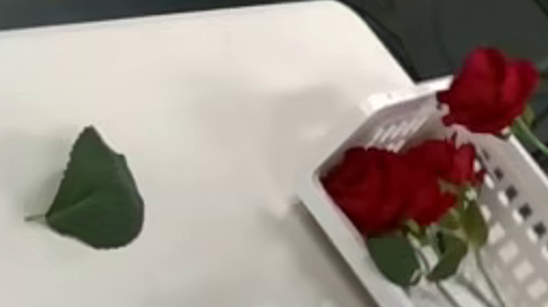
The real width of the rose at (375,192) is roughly 7.7 cm.
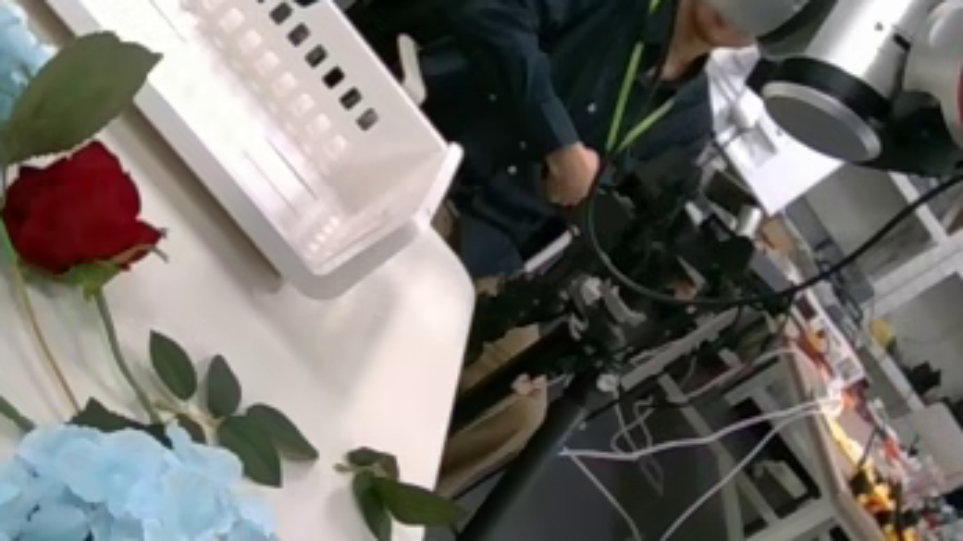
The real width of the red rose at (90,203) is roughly 7.2 cm.
